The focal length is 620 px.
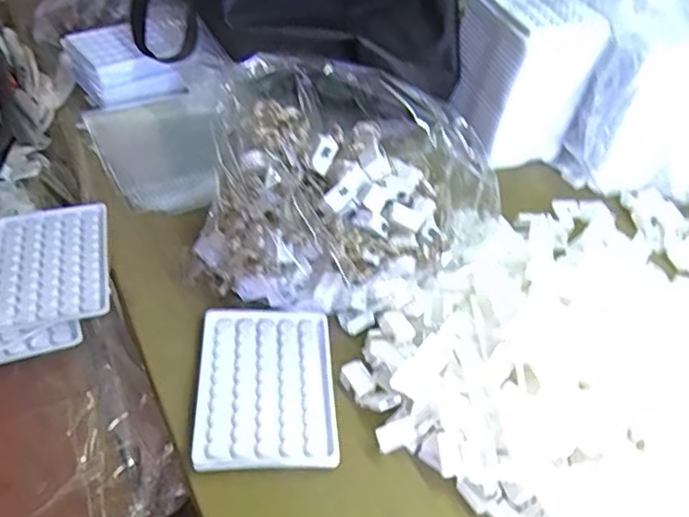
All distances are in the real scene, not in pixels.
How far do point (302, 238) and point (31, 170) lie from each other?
0.329m

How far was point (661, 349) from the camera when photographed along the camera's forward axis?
48.5 cm

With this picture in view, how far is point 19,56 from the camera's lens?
0.648 meters

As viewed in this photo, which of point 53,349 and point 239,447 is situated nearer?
point 239,447

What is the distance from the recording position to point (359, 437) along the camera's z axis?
0.425m

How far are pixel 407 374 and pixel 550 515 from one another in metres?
0.123

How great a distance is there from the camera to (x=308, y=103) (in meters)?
0.507

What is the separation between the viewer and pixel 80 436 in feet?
1.492

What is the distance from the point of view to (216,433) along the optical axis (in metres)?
0.409

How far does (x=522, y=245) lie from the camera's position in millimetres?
525

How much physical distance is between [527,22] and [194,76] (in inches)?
13.84

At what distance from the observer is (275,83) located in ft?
1.615

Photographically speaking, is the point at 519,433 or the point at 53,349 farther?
the point at 53,349

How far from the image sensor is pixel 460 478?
0.405 m

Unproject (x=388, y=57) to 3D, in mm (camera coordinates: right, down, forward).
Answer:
(44, -203, 628)

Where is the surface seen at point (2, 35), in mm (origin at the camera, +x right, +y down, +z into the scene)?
(-441, -287, 801)

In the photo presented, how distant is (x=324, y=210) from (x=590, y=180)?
343 mm

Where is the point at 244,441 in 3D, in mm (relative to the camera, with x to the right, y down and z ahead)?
(-65, 120, 408)

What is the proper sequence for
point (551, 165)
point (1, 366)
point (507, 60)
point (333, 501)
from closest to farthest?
point (333, 501) → point (1, 366) → point (507, 60) → point (551, 165)

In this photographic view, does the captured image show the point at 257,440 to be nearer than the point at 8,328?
Yes

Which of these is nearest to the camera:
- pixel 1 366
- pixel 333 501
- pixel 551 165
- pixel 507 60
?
pixel 333 501

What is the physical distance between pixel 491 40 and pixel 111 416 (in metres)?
0.503

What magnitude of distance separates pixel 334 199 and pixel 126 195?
22.7 cm
